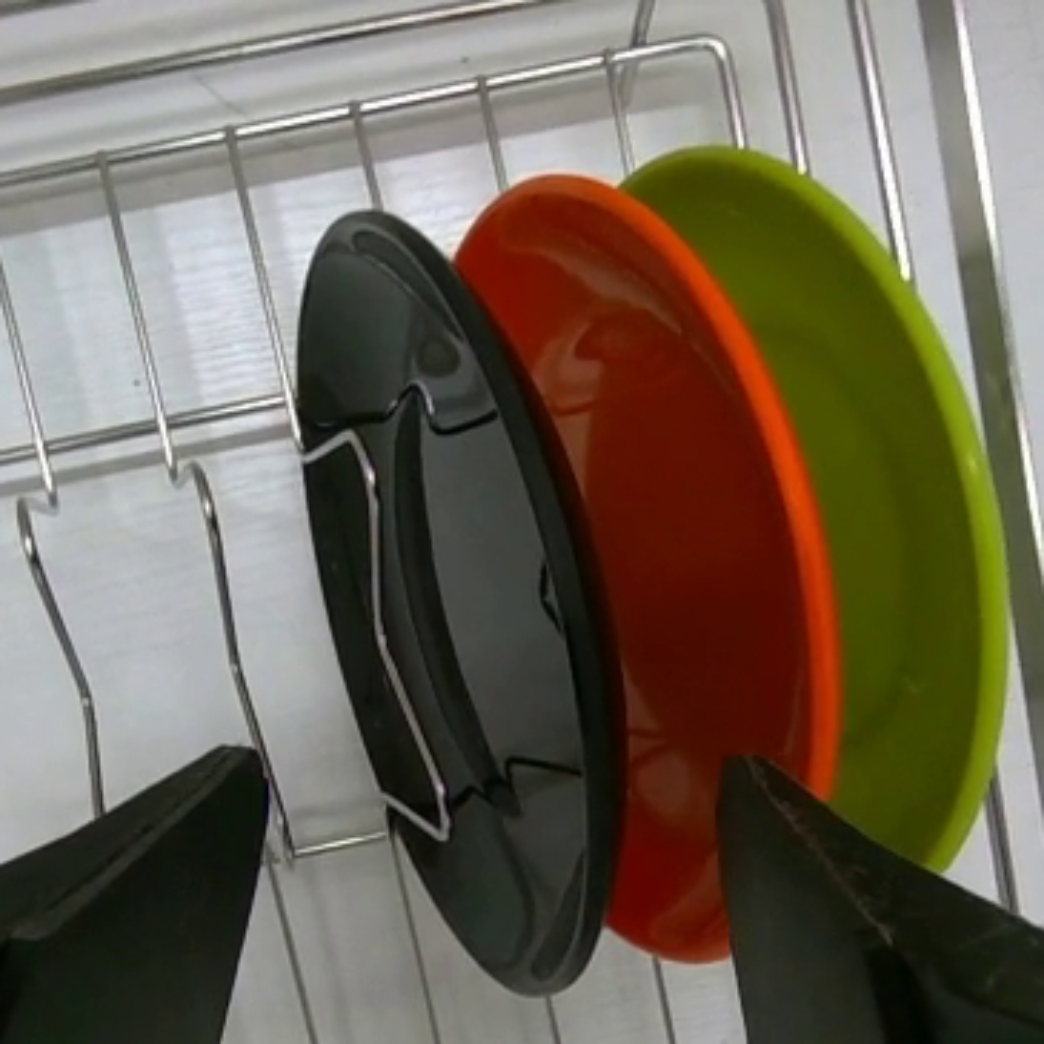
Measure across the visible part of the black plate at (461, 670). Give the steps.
Real size ~ 13.5 cm
Edges: (369, 212), (556, 991)
Size in pixels = sqrt((556 - 369)**2 + (991 - 212)**2) = 801 px
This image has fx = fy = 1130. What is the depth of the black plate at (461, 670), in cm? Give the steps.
Depth = focal length * real size / size in pixels = 1130 * 13.5 / 801 = 19.0 cm
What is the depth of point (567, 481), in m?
0.158
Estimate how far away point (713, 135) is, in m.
0.288
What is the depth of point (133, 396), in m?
0.286
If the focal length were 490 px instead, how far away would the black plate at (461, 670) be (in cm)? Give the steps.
Depth = focal length * real size / size in pixels = 490 * 13.5 / 801 = 8.3 cm
